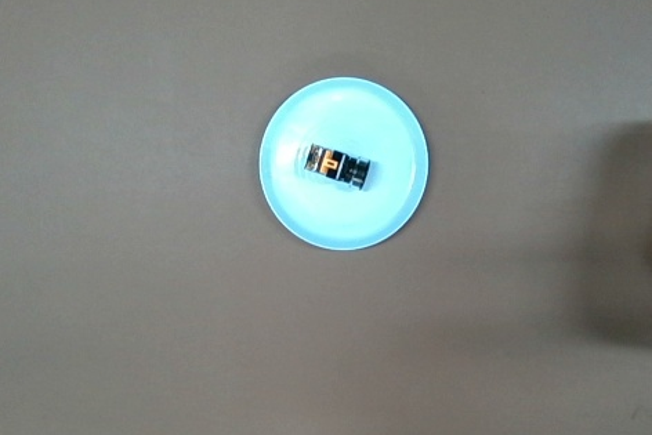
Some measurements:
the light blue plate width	18.4 cm
